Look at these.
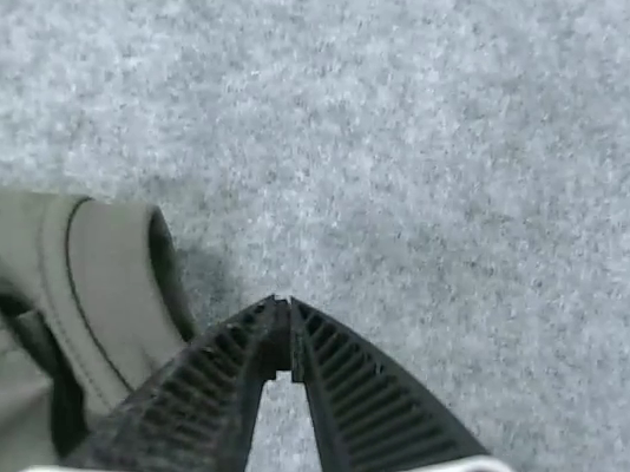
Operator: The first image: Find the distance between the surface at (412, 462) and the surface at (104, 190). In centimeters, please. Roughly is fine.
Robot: 12 centimeters
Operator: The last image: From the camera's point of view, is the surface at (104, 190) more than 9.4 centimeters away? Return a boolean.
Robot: true
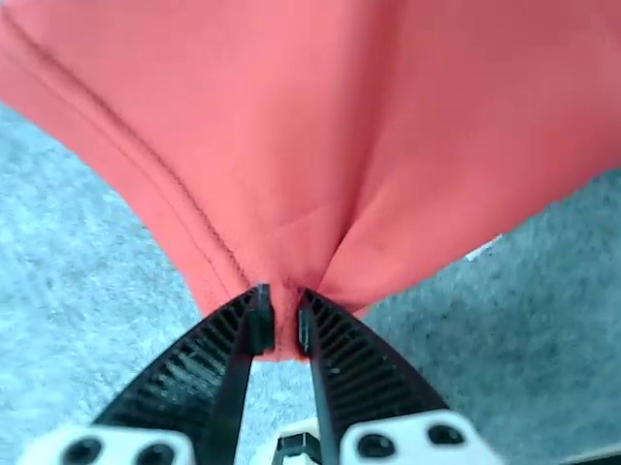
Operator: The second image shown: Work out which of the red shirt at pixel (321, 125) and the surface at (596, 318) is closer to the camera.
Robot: the red shirt at pixel (321, 125)
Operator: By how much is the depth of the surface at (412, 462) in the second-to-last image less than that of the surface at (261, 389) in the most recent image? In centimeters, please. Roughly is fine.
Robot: 9 centimeters
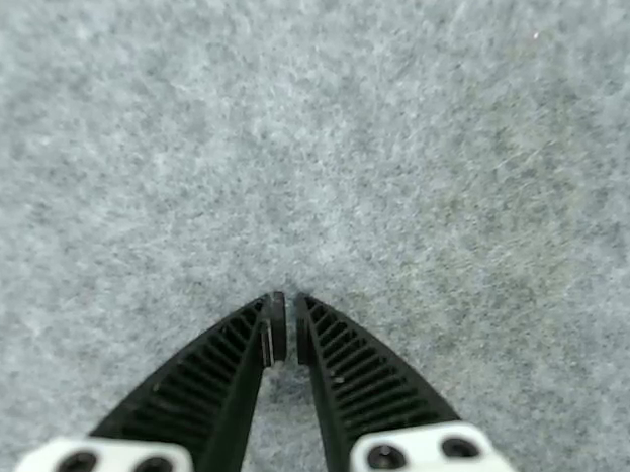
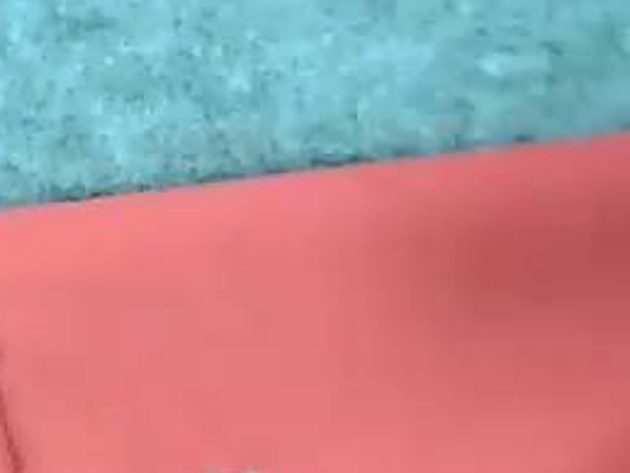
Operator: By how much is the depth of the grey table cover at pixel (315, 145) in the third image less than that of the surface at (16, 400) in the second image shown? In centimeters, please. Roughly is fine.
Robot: 7 centimeters
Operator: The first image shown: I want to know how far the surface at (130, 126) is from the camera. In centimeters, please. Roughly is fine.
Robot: 17 centimeters
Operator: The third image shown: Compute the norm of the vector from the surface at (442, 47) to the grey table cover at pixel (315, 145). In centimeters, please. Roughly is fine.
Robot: 4 centimeters
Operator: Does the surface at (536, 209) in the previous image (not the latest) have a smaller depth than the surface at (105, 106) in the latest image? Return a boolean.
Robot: true
